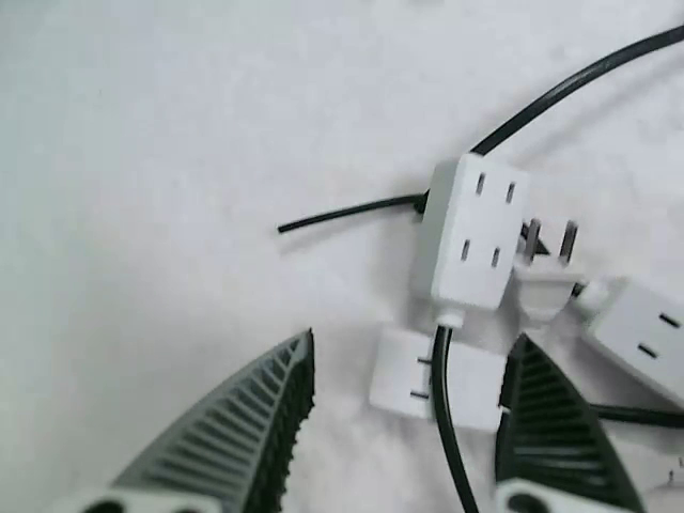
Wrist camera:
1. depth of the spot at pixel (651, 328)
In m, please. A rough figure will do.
0.15 metres.
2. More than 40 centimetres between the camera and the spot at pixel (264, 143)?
No.
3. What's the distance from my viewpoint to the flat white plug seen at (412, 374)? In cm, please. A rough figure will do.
16 centimetres.
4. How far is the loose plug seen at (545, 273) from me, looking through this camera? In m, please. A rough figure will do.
0.16 metres.
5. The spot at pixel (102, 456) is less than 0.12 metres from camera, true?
No.
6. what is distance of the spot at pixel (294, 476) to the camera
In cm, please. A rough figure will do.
19 centimetres.
